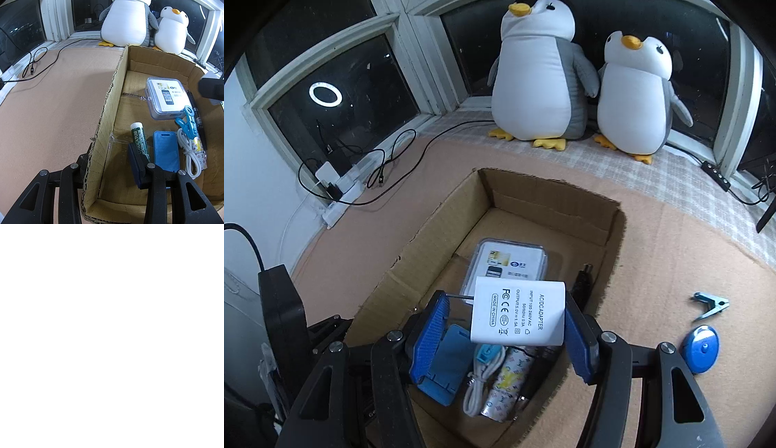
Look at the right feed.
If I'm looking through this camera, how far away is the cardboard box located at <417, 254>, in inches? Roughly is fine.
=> 8 inches
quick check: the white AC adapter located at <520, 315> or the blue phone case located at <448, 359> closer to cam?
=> the white AC adapter
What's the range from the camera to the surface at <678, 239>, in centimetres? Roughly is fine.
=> 19 centimetres
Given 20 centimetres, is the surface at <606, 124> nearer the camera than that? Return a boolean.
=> false
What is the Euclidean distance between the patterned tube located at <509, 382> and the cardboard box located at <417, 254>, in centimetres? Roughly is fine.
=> 15 centimetres
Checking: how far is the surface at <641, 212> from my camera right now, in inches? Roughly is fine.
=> 9 inches
